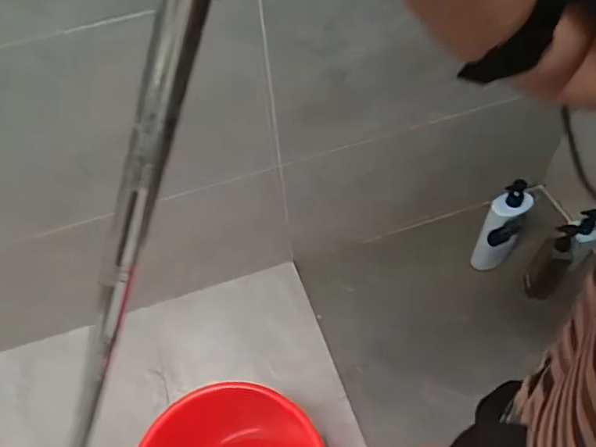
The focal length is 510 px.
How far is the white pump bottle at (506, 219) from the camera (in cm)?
126.4
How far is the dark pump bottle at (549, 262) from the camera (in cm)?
122.1
